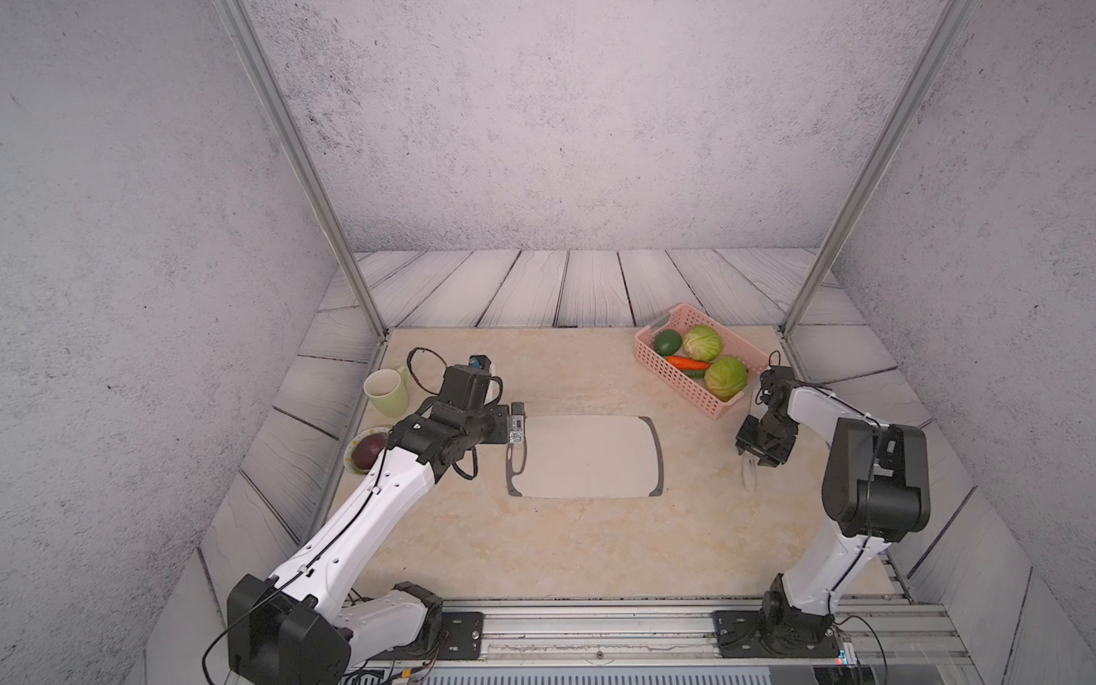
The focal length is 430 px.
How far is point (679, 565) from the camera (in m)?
0.825
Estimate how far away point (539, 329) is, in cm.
125.4
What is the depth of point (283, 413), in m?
0.846
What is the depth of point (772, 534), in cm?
86.1
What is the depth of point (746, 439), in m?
0.876
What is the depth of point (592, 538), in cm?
86.1
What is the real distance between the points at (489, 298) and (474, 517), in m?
0.582
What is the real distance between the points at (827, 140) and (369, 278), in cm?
110.8
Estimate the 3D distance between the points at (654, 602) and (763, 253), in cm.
84.6
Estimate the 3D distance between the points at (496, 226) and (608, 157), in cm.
30.1
